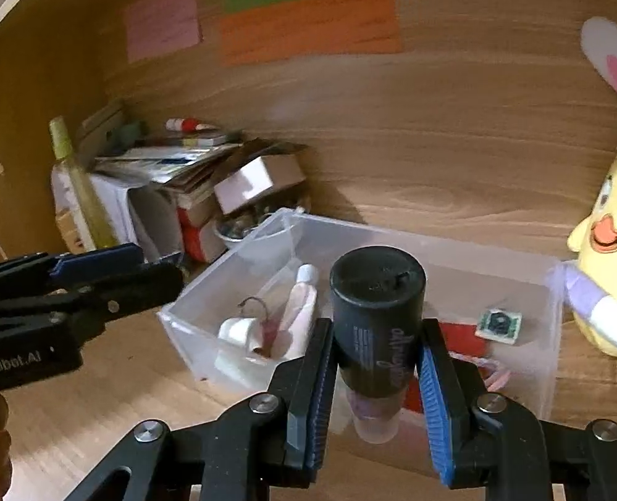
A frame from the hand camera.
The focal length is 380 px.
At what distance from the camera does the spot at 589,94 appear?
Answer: 24.3 cm from the camera.
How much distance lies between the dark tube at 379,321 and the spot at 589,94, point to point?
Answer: Straight line: 30.7 cm.
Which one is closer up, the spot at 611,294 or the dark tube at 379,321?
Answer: It looks like the dark tube at 379,321 is nearer.
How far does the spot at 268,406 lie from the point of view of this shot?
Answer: 8.0 cm, roughly.
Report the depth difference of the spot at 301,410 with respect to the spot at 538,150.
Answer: Just about -21.8 cm.
